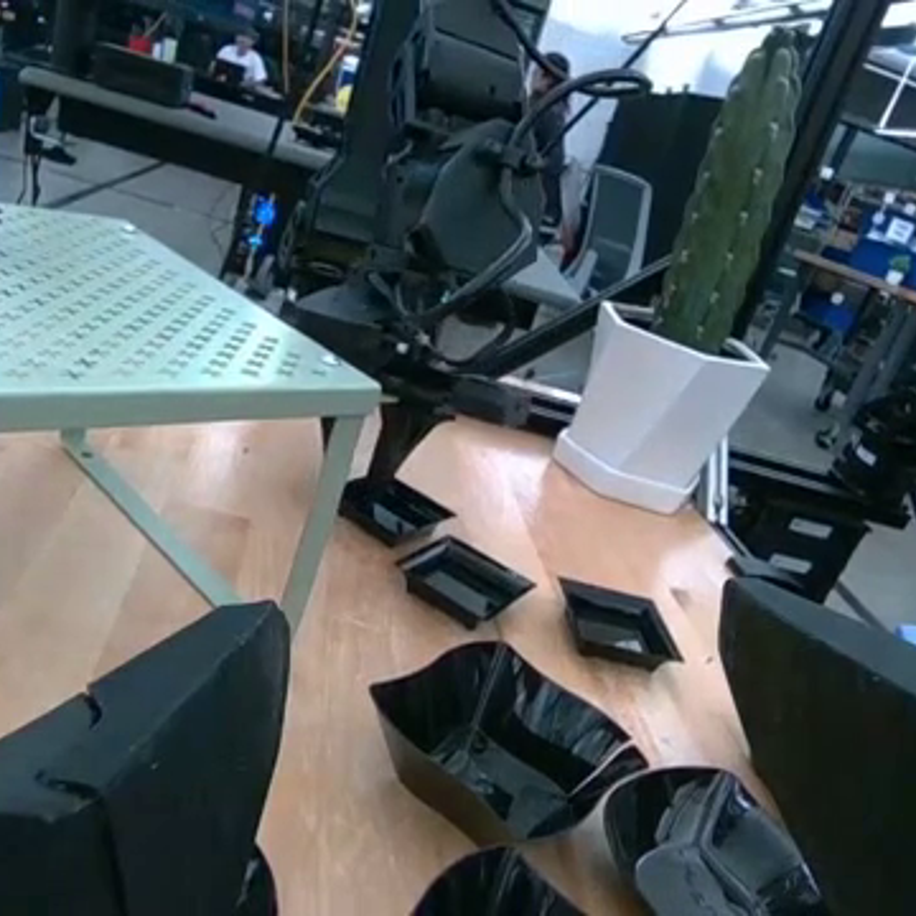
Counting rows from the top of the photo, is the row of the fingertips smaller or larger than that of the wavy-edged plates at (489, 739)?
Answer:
smaller
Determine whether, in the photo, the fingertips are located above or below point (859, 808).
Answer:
above
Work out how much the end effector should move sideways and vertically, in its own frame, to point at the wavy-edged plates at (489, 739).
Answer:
right by 1.9 cm; down by 17.9 cm
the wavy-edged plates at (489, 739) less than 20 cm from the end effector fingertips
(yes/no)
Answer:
no
